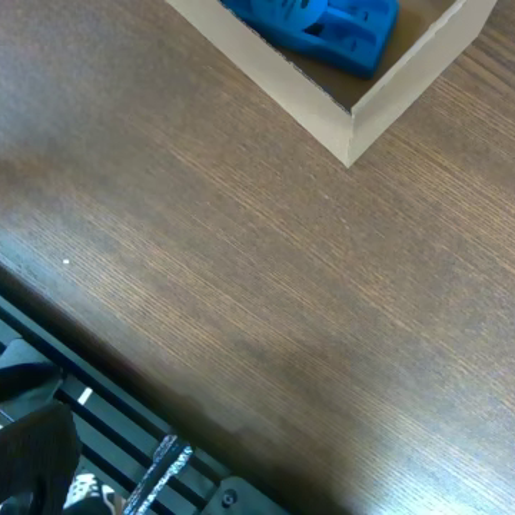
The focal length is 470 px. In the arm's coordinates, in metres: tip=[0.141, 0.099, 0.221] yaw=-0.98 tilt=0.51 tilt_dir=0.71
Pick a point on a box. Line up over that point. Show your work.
Box: pixel (302, 87)
Where the gripper would land: (324, 330)
Gap right in the image ≈ -0.012 m
Gap up in the image ≈ 0.143 m
Image right, in the arm's axes = (cos(yaw), sin(yaw)) = (cos(-0.98), sin(-0.98)) = (0.557, -0.830)
Image up, in the arm's axes = (-sin(yaw), cos(yaw)) = (0.830, 0.557)
Move = gap right × image right + gap up × image up = -0.012 × (0.557, -0.830) + 0.143 × (0.830, 0.557) = (0.112, 0.090) m
Goal = tip + move = (0.141, 0.099) + (0.112, 0.090) = (0.253, 0.189) m
Distance to move = √(0.112² + 0.090²) = 0.144 m
Lined up to begin with (within 0.02 m)? 0.144 ≥ 0.02, so no
